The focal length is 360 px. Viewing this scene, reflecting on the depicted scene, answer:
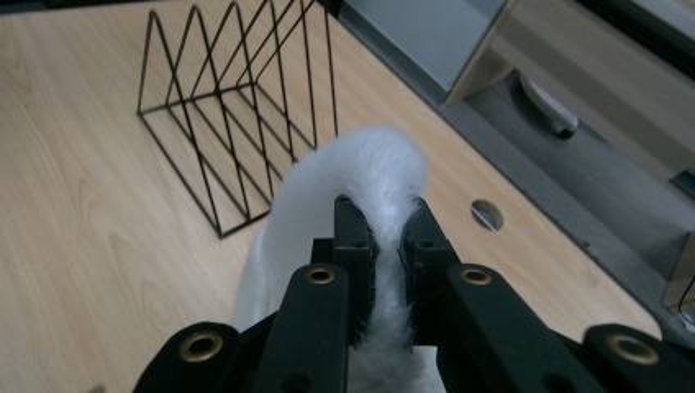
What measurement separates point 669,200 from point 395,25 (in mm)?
1534

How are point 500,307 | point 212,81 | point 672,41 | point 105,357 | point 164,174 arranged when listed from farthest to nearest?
point 672,41, point 212,81, point 164,174, point 105,357, point 500,307

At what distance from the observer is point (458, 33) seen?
4.677ft

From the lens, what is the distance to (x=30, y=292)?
284 millimetres

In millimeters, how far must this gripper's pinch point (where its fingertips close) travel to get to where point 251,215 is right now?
286

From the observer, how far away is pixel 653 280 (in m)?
1.34

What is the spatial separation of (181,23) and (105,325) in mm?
437

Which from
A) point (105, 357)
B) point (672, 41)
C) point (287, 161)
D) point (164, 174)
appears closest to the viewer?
point (105, 357)

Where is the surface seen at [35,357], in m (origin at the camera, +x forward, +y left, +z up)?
(0.262, 0.230, -0.120)

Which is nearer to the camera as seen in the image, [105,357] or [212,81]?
[105,357]

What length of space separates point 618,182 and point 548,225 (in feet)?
4.98

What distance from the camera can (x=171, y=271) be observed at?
323 millimetres

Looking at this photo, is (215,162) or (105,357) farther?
(215,162)

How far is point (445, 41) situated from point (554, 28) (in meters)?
0.42

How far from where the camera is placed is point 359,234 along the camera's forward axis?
0.283 feet

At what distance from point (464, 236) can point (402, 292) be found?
0.38 m

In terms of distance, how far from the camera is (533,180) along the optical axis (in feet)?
4.88

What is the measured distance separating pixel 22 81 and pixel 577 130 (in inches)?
83.03

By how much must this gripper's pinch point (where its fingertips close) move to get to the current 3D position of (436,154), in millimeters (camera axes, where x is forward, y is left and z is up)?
(402, -121, 66)

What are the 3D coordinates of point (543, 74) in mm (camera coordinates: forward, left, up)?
(1289, -715, 444)

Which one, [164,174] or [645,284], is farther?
[645,284]

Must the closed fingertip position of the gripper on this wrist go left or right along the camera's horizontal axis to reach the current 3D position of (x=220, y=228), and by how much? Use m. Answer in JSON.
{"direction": "left", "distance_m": 0.136}

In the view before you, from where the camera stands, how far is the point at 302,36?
0.59 meters

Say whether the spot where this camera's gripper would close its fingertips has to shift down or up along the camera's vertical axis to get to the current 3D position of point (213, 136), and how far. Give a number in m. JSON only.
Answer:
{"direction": "up", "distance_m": 0.077}

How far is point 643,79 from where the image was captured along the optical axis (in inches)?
42.80

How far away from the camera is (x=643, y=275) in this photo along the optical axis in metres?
1.34

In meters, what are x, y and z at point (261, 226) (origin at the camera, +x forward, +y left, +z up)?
(0.371, 0.089, -0.032)
